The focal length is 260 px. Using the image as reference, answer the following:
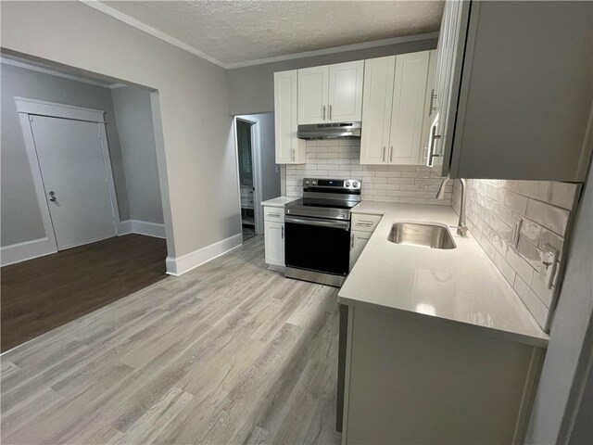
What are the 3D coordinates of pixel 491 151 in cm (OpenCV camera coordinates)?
(56, -20, 74)

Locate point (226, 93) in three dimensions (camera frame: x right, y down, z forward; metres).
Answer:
(-1.01, -1.86, 3.75)

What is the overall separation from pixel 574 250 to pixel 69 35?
329cm

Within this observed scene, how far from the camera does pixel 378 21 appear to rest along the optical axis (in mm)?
2463

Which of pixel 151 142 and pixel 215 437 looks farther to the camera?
pixel 151 142

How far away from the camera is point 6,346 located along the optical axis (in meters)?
2.00

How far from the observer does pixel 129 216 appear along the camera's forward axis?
203 inches

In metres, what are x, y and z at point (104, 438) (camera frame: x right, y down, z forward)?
(-1.00, 1.12, 1.34)

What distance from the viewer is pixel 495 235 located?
1286mm

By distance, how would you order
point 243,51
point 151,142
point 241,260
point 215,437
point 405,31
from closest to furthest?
point 215,437
point 405,31
point 243,51
point 241,260
point 151,142

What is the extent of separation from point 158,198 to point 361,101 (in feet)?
12.7

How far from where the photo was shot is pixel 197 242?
3.51 m

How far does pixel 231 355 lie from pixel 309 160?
7.94ft

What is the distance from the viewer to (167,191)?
305 cm

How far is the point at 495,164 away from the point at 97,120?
18.7 feet

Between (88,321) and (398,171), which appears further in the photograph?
(398,171)

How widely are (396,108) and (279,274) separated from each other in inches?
88.9

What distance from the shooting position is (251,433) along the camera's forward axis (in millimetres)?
1368

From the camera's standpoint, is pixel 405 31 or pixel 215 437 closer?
pixel 215 437

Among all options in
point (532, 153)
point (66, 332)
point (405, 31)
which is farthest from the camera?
point (405, 31)

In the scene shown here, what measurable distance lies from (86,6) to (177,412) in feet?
10.3

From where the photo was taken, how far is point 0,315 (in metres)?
2.39

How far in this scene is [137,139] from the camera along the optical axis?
184 inches
